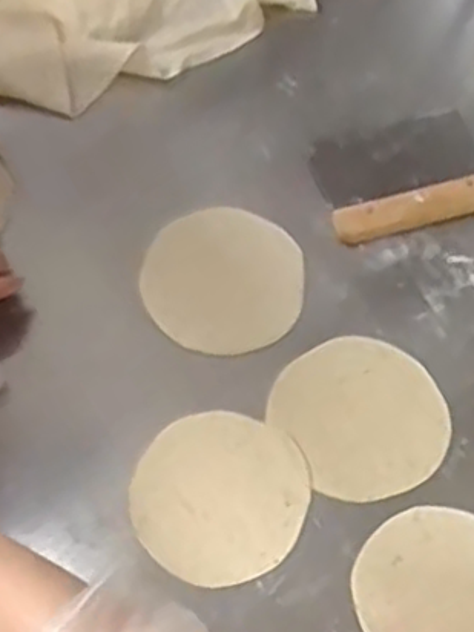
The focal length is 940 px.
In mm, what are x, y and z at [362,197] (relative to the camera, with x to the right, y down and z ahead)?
(107, -99, 815)

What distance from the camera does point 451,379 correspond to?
74.2 centimetres

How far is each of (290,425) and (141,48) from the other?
1.214ft

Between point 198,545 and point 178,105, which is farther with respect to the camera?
point 178,105

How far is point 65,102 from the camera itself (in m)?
0.870

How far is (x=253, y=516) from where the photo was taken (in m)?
0.685

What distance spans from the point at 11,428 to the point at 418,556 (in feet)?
1.128

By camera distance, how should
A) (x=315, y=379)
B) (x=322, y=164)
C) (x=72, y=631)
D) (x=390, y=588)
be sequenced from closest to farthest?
(x=72, y=631), (x=390, y=588), (x=315, y=379), (x=322, y=164)

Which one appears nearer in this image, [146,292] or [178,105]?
[146,292]

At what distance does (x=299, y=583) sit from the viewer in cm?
65.9

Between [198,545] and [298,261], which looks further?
[298,261]

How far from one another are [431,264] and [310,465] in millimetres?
203

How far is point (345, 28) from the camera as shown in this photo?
0.917m

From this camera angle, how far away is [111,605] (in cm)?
25.5

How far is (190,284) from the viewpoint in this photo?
0.776m

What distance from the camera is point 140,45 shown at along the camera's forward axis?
867mm

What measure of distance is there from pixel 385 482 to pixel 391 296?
0.160 meters

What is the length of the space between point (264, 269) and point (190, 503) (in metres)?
0.204

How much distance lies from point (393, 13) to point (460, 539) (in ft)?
2.262

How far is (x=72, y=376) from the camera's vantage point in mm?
763

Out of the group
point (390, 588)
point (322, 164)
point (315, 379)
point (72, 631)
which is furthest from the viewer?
point (322, 164)

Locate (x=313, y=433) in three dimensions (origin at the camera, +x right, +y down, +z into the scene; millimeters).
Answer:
(60, 91, 721)

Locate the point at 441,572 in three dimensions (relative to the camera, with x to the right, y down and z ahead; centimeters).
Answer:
(14.8, 18.6, 66.1)
